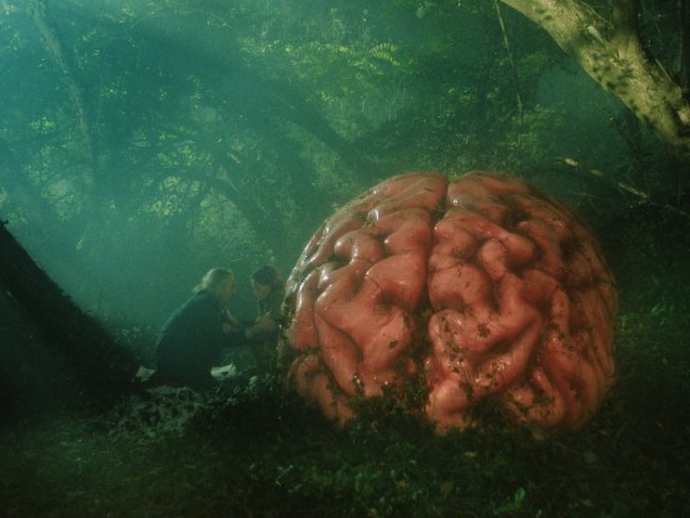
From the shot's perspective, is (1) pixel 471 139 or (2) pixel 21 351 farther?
(1) pixel 471 139

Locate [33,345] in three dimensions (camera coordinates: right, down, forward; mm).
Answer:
(-3465, 960, 6022)

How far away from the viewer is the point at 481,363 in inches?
165

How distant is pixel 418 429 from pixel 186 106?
12.0m

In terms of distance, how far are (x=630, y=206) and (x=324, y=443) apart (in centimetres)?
499

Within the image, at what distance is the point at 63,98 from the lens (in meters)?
13.4

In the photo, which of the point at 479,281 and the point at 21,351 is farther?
the point at 21,351

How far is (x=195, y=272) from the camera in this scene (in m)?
13.8

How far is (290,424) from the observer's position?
4.63 metres

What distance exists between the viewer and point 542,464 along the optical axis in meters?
3.84

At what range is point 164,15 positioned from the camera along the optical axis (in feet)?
45.0

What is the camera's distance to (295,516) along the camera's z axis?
348 cm

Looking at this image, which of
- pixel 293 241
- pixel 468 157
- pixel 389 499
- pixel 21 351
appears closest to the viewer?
pixel 389 499

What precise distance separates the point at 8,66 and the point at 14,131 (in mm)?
1508

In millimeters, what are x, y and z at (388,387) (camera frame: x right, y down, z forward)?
(346, 1025, 4319)

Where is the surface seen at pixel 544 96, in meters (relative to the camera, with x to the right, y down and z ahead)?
(8.34, -6.76, 23.01)

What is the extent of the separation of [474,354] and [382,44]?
13.7 meters

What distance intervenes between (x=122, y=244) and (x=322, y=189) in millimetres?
5361

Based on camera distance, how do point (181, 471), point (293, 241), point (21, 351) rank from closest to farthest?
point (181, 471), point (21, 351), point (293, 241)

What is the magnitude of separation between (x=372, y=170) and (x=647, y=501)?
1082cm

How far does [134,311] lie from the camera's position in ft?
41.2

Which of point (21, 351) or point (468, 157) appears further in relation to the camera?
point (468, 157)

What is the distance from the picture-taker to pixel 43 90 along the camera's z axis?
13.4 m
